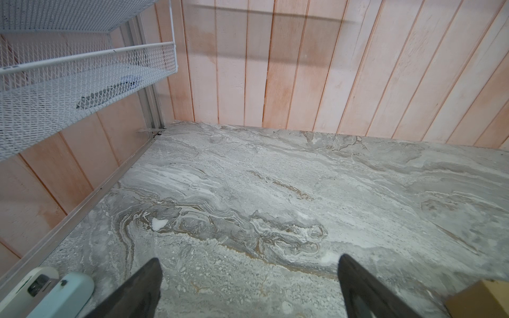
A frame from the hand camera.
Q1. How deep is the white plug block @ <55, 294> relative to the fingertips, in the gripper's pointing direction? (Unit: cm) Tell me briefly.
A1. About 2.9 centimetres along the axis.

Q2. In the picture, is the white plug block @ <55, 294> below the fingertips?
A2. Yes.

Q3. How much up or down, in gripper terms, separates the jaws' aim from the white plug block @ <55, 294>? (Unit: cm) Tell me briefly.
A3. About 7.2 centimetres down.

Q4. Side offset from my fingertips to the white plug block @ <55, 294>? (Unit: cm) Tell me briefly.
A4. 16.3 centimetres left, approximately.

